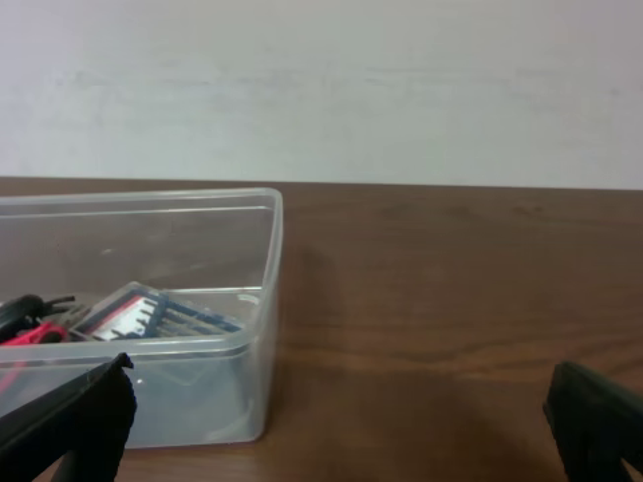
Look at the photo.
Query: My fingers vs the container @ column 186, row 241: how far apart, left to right (cm)?
Result: For the container @ column 186, row 241: 13.5 cm left.
Query: Is the container @ column 186, row 241 still farther away than 11 cm along the line the tool tip is pointing?
Result: yes
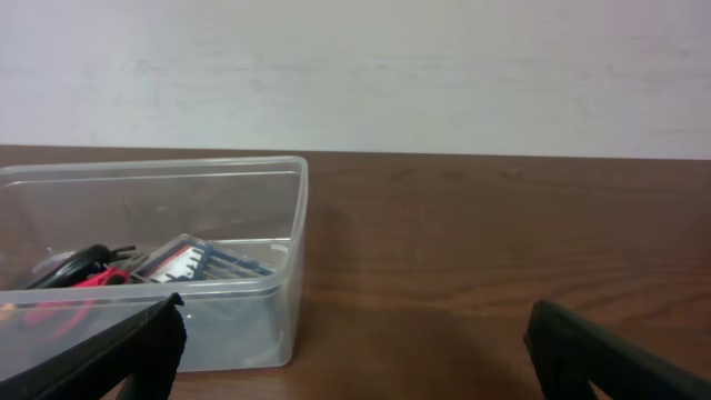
Query: My fingers vs the container @ column 228, row 200: how far apart, left to right (cm)?
Result: For the container @ column 228, row 200: 13.5 cm left.
Query: Is the container @ column 228, row 200 still farther away than 62 cm along the line the tool tip is pointing?
Result: no
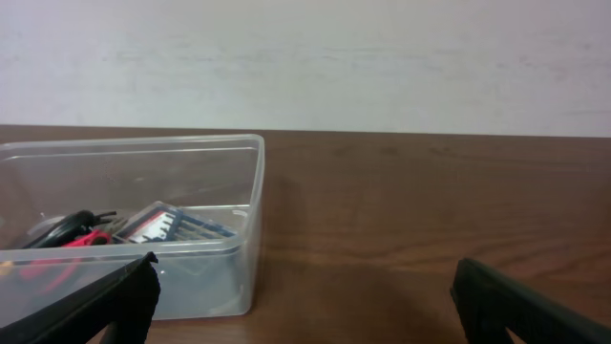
Query: My fingers vs the container @ column 196, row 172: how far apart, left to right (cm)?
Result: For the container @ column 196, row 172: 13.5 cm left.
Query: Is the container @ column 196, row 172 still farther away than 20 cm along the line the tool tip is pointing?
Result: yes
